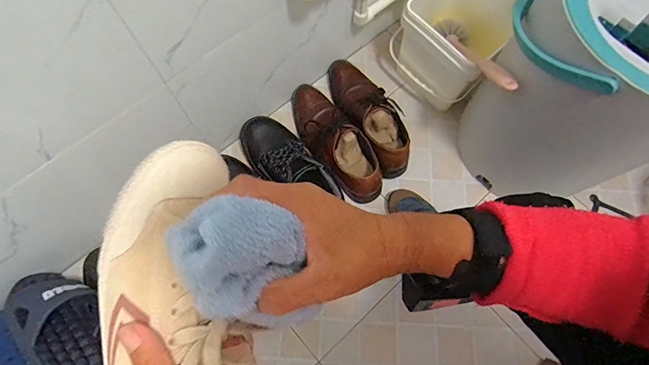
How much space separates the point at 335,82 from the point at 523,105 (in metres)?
0.400

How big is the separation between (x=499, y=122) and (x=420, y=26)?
0.227 metres

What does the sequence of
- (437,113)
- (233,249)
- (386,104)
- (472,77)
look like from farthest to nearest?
(437,113), (386,104), (472,77), (233,249)

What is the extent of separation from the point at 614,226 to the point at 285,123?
2.227 feet

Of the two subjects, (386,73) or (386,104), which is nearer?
(386,104)

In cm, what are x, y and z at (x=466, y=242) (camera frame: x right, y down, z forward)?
(9.6, 4.0, 26.8)

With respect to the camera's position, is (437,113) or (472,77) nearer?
(472,77)

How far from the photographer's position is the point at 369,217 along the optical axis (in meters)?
0.271

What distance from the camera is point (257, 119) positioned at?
800mm

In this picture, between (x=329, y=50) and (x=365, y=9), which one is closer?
(x=365, y=9)

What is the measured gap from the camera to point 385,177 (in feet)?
2.669

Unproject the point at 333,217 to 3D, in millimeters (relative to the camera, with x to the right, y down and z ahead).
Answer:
(6, 22, 251)

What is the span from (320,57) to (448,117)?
0.315m

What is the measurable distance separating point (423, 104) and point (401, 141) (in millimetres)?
135

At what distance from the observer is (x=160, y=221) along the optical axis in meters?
0.278

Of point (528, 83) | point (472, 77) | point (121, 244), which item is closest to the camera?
point (121, 244)

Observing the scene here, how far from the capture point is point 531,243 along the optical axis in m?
0.264

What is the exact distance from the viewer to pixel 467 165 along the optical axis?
2.719 ft

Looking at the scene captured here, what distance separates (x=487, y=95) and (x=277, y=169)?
1.292ft

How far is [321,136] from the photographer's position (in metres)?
0.780

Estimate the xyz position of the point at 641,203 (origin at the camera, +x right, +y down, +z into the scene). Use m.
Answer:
(0.659, 0.043, 0.817)

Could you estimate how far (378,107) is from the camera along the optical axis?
2.549ft

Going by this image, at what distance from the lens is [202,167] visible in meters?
0.300
